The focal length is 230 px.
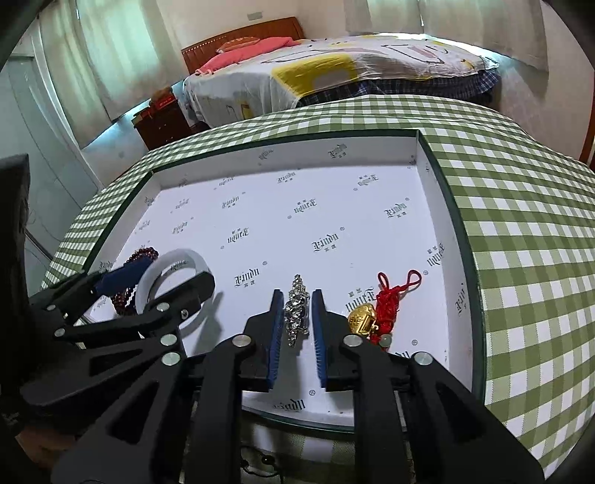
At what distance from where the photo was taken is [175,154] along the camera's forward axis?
1.197 ft

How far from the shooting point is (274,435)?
0.09m

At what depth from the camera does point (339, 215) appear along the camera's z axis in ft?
0.56

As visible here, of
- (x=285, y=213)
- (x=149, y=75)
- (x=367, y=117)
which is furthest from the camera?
(x=149, y=75)

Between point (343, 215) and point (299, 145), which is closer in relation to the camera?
point (343, 215)

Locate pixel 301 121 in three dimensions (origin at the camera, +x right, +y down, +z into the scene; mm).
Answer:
(5, -160, 283)

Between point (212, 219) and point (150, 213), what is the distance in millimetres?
119

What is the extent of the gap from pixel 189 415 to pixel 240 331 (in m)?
0.08

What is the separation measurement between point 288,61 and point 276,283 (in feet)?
1.91

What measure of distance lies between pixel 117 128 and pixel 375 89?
8.020 ft

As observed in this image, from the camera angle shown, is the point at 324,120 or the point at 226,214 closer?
the point at 226,214

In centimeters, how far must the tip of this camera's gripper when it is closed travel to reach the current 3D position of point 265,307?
2.3

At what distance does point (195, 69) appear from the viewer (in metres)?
1.64

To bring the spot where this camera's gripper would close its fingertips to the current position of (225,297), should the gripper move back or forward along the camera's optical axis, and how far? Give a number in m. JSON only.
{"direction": "forward", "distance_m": 0.020}

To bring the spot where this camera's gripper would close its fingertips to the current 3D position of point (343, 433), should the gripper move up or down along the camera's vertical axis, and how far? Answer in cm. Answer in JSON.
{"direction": "down", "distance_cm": 5.8}

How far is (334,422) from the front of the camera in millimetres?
86

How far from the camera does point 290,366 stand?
0.365 ft

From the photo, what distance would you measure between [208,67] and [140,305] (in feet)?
7.19

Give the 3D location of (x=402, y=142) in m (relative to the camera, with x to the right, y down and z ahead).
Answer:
(0.094, -0.088, 0.177)

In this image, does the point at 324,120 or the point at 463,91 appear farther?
the point at 463,91

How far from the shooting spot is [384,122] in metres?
0.24

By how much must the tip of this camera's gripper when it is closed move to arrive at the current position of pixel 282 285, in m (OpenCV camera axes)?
(-0.011, -0.007, 0.016)

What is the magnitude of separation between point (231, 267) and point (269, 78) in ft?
1.45

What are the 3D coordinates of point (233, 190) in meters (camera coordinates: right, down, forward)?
(-0.066, -0.051, 0.226)

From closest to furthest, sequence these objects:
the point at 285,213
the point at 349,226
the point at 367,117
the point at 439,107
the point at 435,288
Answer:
the point at 435,288 < the point at 349,226 < the point at 285,213 < the point at 367,117 < the point at 439,107

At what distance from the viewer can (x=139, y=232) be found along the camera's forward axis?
0.23 metres

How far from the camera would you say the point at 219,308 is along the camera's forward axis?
0.473ft
